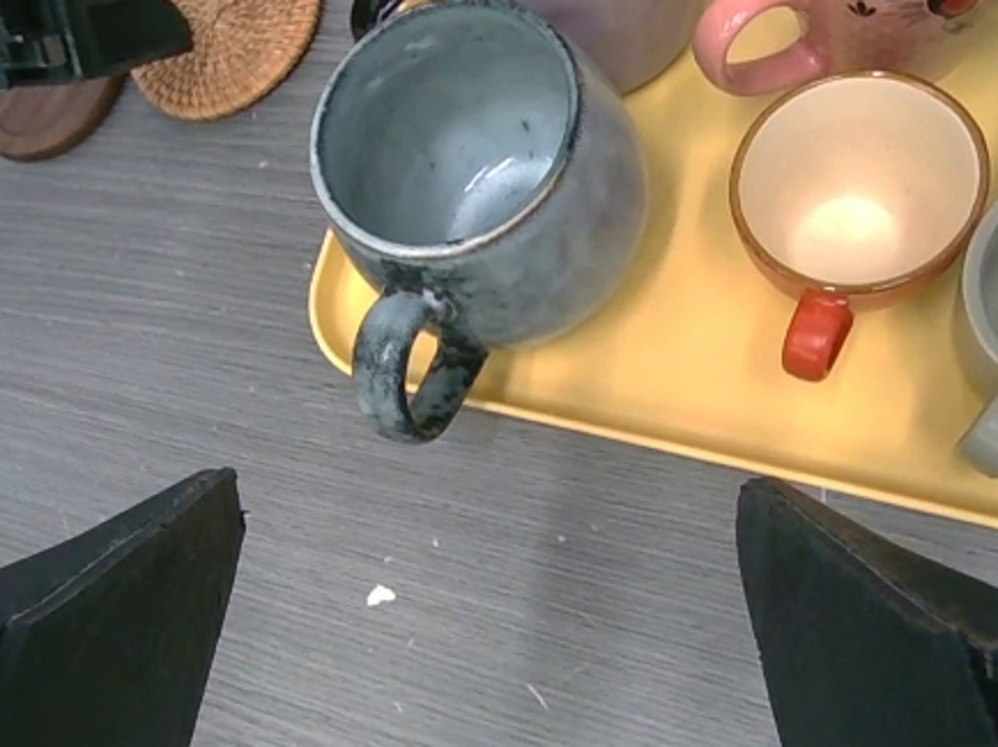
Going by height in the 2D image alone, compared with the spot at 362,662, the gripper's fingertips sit higher.
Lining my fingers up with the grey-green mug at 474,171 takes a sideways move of 6 mm left.
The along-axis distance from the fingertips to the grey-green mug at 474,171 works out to 185 mm.
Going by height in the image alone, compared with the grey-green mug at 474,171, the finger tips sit lower.
